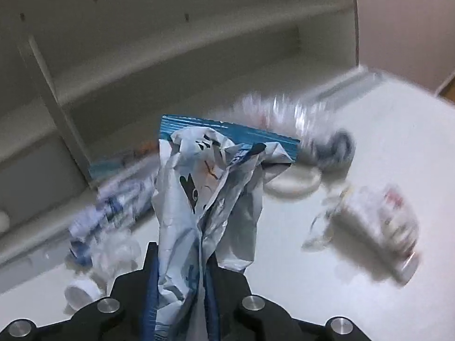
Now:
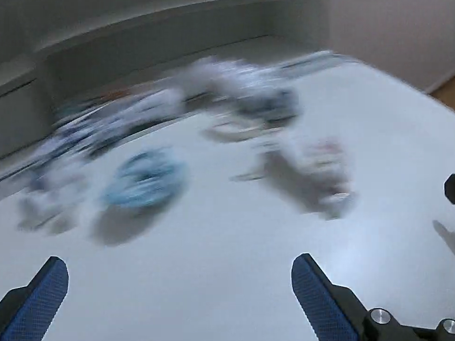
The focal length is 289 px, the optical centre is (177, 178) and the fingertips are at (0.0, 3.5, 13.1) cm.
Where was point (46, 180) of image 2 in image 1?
[90, 256]
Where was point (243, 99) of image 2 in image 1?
[296, 148]
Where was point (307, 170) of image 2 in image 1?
[376, 235]
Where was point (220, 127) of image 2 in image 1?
[276, 183]
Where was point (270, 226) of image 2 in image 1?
[345, 303]
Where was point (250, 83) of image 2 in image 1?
[302, 127]
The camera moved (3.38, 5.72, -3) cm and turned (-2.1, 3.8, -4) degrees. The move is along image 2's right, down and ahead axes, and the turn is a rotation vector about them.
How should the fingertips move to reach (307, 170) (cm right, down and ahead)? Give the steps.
In image 1: (376, 235)
Lens distortion: too large to triangulate
Depth by eye ≈ 23.5 cm
Right of the camera ≈ 11.5 cm
Down from the camera ≈ -0.7 cm
From the fingertips = (right, down, depth) - fingertips = (11.5, -0.7, 23.5) - (0.0, 3.5, 13.1) = (11.5, -4.2, 10.4) cm
Would closing now pinch that exact spot? no
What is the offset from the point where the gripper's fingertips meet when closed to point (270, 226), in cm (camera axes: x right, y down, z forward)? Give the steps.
In image 1: (345, 303)
Lens distortion: too large to triangulate
Depth by eye ≈ 22.0 cm
Right of the camera ≈ 7.4 cm
Down from the camera ≈ 3.8 cm
From the fingertips = (right, down, depth) - fingertips = (7.4, 3.8, 22.0) - (0.0, 3.5, 13.1) = (7.4, 0.3, 8.9) cm
Would closing now pinch that exact spot? no
